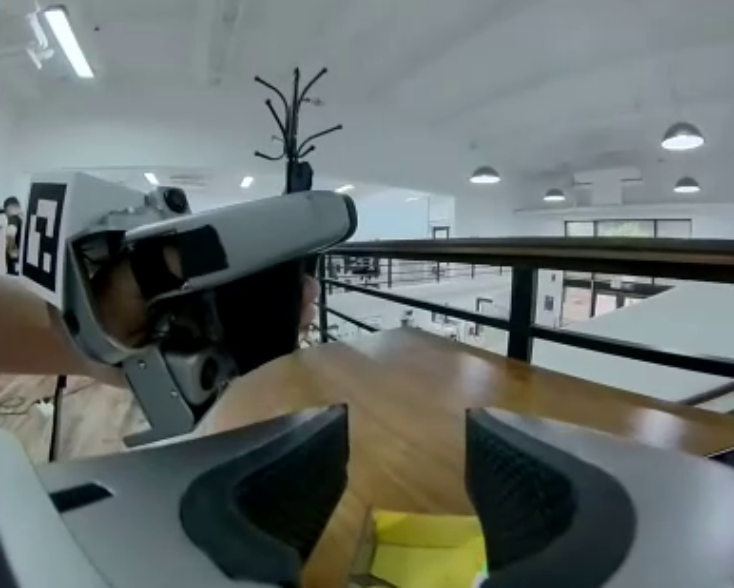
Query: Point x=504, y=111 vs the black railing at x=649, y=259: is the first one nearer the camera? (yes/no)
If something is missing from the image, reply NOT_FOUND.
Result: no
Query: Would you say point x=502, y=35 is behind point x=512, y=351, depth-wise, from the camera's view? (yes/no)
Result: yes
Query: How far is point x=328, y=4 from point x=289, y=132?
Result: around 3.25 meters
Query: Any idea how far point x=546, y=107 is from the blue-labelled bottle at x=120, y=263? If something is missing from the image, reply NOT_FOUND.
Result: NOT_FOUND
